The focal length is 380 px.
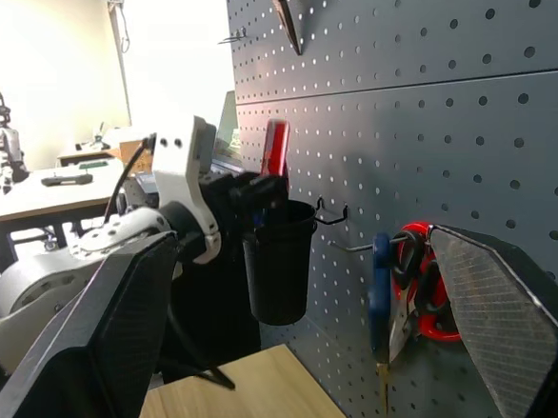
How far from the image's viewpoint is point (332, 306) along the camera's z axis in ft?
1.455

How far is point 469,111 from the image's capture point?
23.2cm

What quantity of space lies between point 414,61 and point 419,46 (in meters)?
0.010

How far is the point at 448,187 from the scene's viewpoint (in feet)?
0.843

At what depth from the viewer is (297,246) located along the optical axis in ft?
1.180

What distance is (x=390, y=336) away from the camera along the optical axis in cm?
32.6

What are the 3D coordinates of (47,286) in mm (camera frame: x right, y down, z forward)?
(-134, 45, 211)

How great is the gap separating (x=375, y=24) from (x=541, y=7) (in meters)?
0.124

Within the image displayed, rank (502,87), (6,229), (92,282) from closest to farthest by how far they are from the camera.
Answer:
(92,282), (502,87), (6,229)

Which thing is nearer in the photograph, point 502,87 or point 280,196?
point 502,87

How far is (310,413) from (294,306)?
18.5cm

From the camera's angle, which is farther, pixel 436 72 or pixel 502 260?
pixel 436 72

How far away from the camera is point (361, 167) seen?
342mm

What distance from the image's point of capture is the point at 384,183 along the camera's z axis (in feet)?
1.036

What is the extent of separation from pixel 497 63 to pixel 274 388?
47.6 centimetres

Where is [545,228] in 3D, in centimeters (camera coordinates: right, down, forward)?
(14.3, 1.1, 20.5)

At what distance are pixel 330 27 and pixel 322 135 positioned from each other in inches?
4.06

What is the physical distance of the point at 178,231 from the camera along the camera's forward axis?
267mm

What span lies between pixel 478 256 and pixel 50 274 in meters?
0.219

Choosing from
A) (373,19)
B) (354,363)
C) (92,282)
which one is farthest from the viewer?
(354,363)

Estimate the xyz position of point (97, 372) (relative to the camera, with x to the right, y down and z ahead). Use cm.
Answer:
(-3.1, 2.8, 6.2)

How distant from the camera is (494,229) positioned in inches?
9.12
